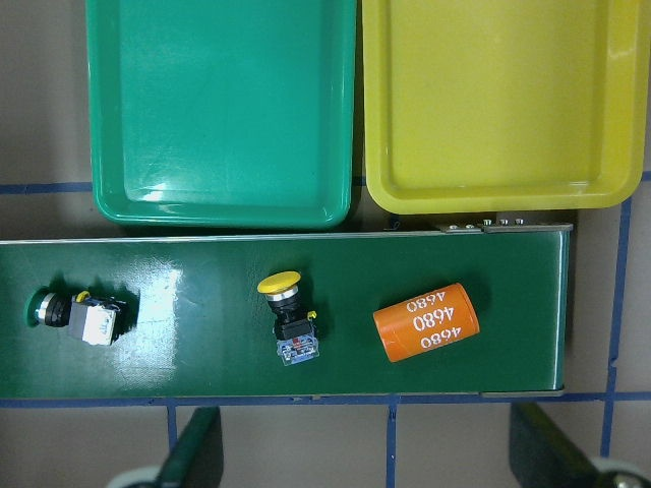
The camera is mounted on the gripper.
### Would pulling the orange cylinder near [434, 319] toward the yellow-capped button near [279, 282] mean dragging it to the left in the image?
yes

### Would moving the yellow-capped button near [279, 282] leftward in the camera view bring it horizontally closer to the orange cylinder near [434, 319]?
no

